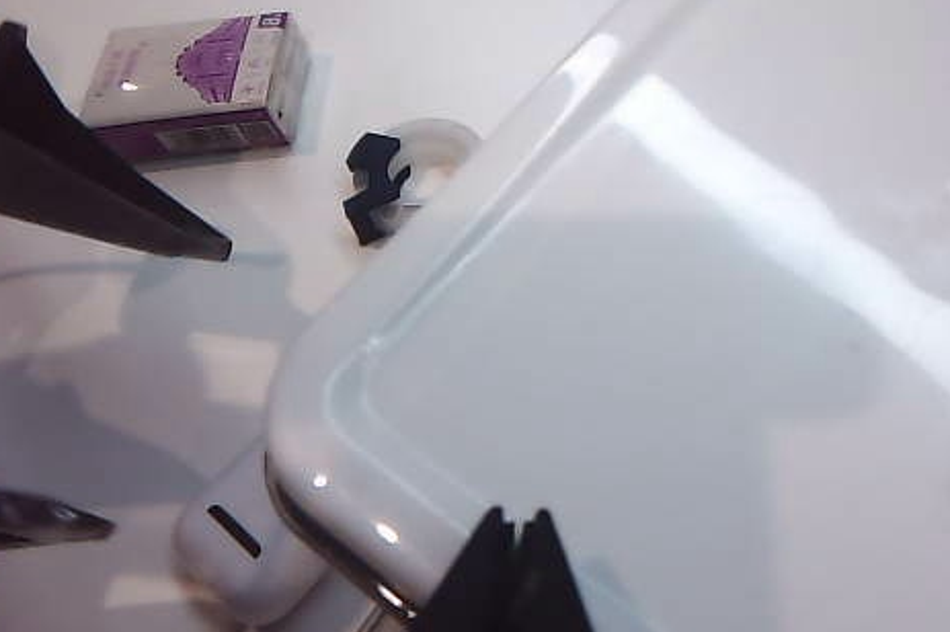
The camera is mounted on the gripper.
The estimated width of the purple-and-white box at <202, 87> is 2.1 in.
